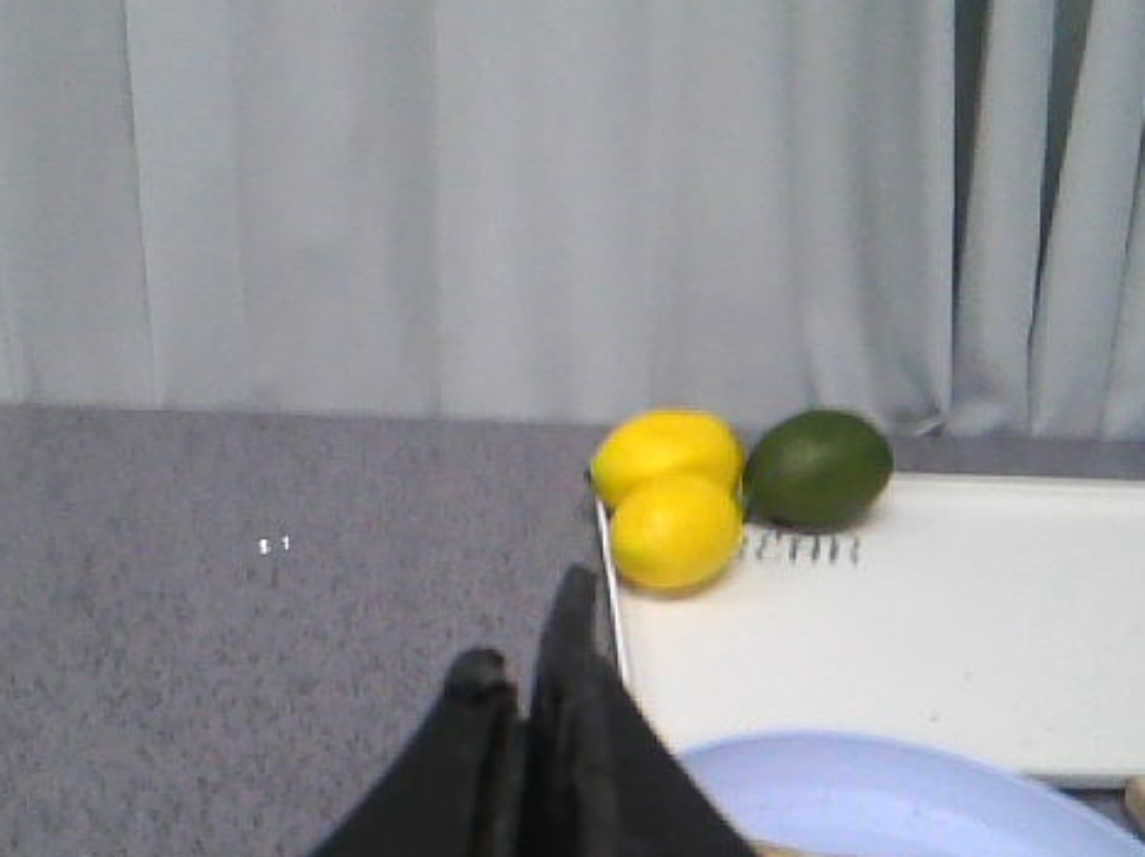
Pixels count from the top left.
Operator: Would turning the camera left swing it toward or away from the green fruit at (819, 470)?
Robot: away from
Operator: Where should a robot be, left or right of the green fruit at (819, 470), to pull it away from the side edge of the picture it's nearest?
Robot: left
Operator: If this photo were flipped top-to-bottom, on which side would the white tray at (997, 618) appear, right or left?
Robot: right
